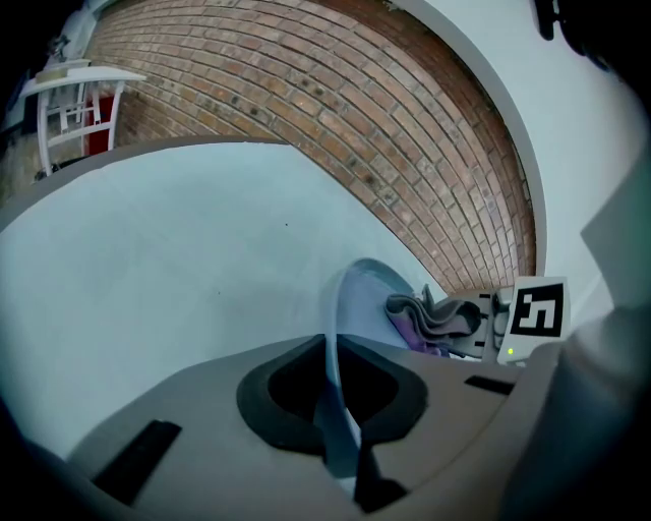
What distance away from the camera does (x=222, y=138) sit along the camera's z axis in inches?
7.82

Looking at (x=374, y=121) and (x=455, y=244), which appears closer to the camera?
(x=374, y=121)

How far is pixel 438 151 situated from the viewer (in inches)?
15.94

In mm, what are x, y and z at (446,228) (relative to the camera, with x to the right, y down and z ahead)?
(524, -132, 567)

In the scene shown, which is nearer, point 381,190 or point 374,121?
point 374,121

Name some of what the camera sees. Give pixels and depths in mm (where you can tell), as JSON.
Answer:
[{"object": "cloth", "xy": [432, 314]}, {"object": "plate", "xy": [360, 306], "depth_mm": 156}]

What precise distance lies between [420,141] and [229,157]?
0.58 metres

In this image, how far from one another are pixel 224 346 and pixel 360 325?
120 millimetres

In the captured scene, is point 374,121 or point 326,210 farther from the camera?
point 374,121

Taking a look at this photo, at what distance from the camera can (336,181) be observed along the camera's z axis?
1.705ft

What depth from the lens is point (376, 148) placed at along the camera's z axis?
44.3 cm

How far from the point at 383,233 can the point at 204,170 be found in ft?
1.62

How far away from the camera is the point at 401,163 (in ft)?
1.50

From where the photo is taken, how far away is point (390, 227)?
23.87 inches

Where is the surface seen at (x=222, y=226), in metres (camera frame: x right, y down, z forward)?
(-0.092, -0.028, 0.118)

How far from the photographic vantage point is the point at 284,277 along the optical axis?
0.439 feet

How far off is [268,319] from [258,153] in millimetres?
312

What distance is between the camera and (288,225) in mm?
182
